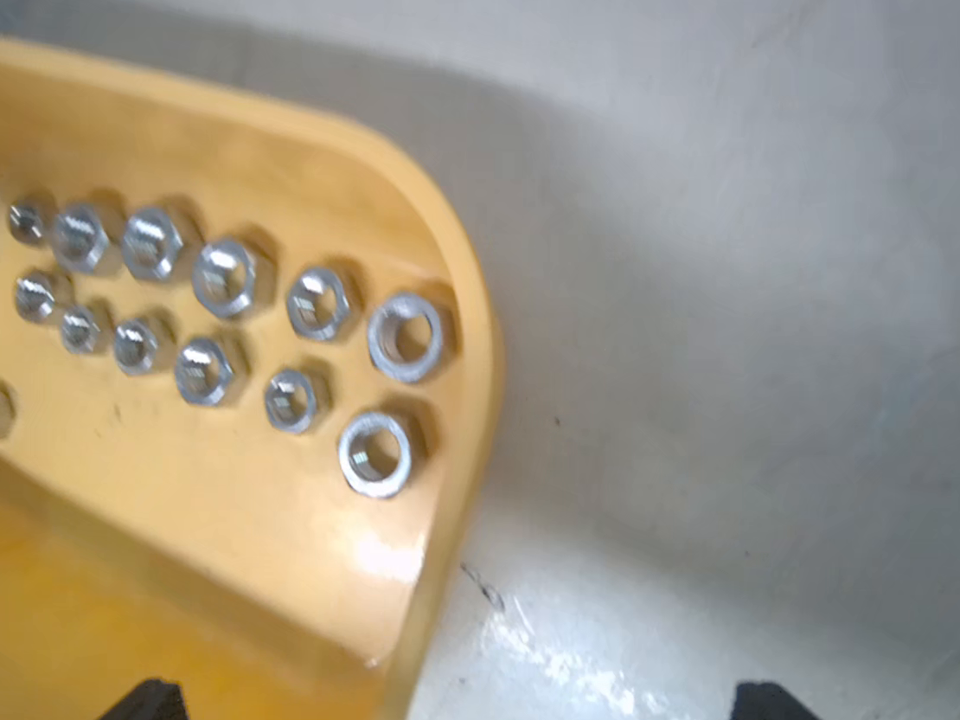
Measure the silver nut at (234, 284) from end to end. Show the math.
True span ≈ 2.5 cm
Opposite edges: (216, 240), (246, 311)
Apparent span = √((246 - 216)² + (311 - 240)²) = 77 px
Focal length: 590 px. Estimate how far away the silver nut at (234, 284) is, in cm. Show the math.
Depth = focal length · true span / apparent span = 590 · 2.5 / 77 = 19.2 cm
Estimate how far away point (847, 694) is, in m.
0.151
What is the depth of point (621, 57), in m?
0.169
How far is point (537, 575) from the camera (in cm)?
17.5
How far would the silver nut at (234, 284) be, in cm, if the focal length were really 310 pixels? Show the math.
Depth = focal length · true span / apparent span = 310 · 2.5 / 77 = 10.1 cm
